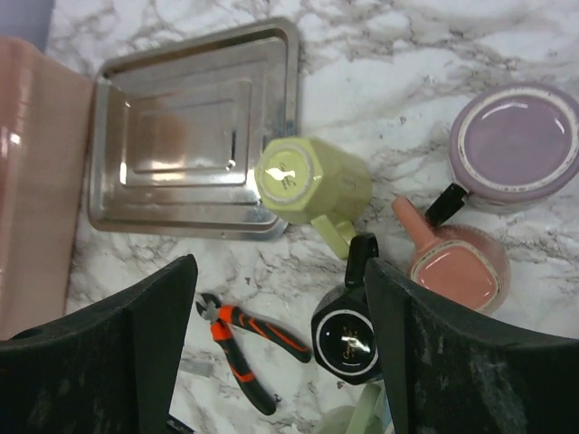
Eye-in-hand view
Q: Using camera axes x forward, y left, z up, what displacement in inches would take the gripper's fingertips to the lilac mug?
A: (3.3, -6.0, 2.7)
